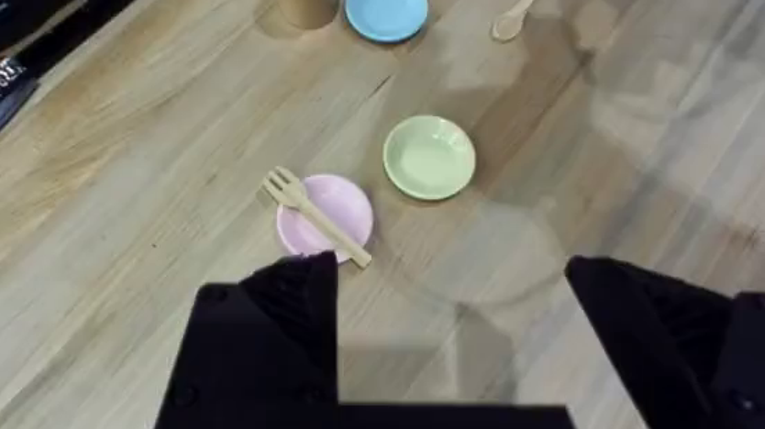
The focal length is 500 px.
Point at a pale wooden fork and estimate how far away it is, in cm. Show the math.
Position in the image: (283, 184)
Edges: (269, 172), (363, 266)
Apparent span = √((363 - 269)² + (266 - 172)²) = 133 px
True span ≈ 11.4 cm
Distance = focal length · true span / apparent span = 500 · 11.4 / 133 = 42.9 cm
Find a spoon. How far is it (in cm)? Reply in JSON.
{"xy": [512, 20], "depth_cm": 49.1}
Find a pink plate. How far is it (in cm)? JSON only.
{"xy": [336, 194], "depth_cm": 42.6}
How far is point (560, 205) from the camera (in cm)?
43.4
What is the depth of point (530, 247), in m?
0.423
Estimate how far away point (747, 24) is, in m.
0.498
